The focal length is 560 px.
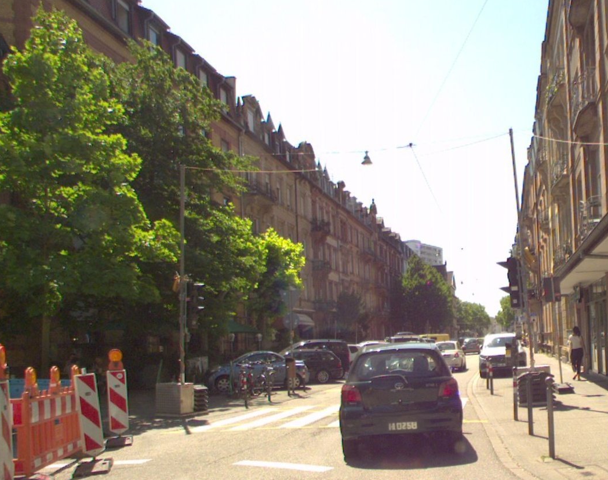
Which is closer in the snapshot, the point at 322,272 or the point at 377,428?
the point at 377,428

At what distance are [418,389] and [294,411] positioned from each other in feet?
23.8

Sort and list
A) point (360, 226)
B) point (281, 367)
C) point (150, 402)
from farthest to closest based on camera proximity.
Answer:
point (360, 226)
point (281, 367)
point (150, 402)

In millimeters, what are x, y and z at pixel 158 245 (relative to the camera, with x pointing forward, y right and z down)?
(16276, -3637, 248)

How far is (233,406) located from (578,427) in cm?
1057

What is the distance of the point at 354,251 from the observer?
72.5 metres

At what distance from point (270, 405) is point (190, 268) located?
5.88 metres

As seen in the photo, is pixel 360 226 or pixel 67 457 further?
pixel 360 226

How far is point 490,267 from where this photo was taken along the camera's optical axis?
12.2 metres

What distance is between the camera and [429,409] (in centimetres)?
667

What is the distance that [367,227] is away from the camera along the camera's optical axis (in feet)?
267

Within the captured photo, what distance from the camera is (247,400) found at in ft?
58.0

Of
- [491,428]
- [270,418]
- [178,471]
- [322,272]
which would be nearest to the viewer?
[178,471]

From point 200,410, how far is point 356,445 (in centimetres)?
808

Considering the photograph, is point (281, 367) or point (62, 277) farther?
point (281, 367)

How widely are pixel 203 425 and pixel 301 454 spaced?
536 centimetres

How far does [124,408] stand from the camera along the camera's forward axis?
427 inches

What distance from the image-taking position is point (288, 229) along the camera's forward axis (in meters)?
50.6

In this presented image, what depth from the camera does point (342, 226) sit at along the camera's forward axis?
68.2m

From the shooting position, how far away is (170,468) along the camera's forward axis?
7611 millimetres

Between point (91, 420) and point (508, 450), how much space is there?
19.1ft

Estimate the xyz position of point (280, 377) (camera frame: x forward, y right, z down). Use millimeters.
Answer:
(19422, -750, 4612)

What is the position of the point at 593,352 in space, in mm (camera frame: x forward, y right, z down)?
(13674, 7740, 2879)
